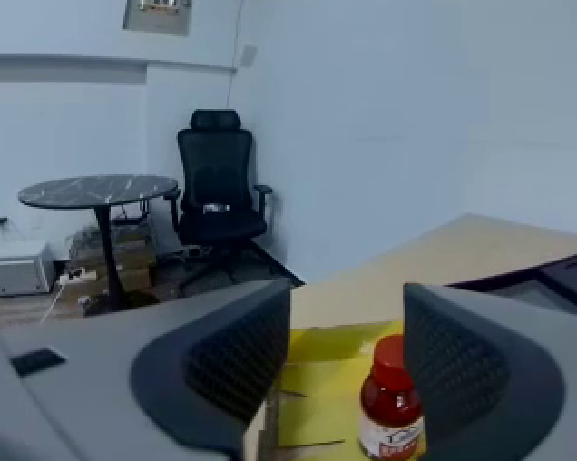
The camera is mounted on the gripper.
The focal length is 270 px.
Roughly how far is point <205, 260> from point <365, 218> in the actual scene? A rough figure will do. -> 143 centimeters
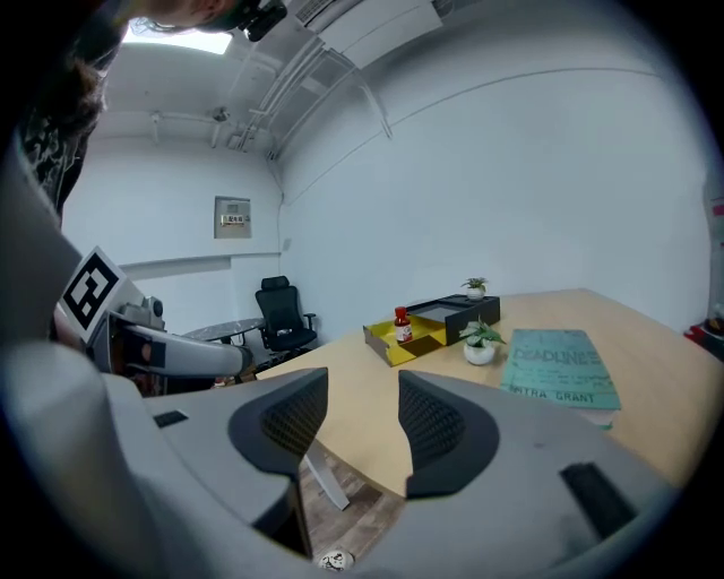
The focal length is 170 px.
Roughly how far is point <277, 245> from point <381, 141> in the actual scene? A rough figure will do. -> 182 centimeters
